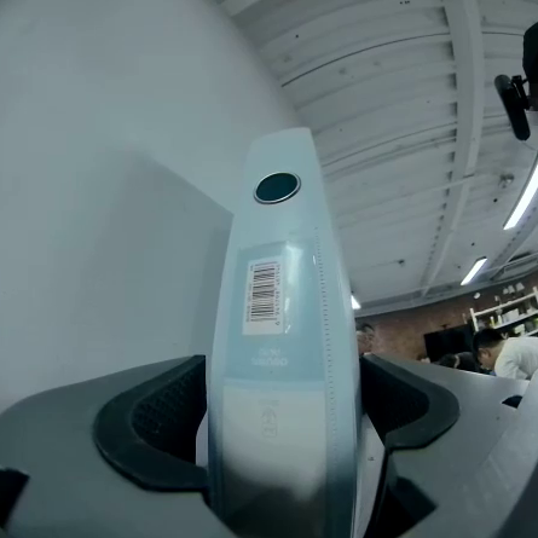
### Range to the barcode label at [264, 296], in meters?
~0.076 m

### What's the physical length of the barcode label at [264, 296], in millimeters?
~33 mm

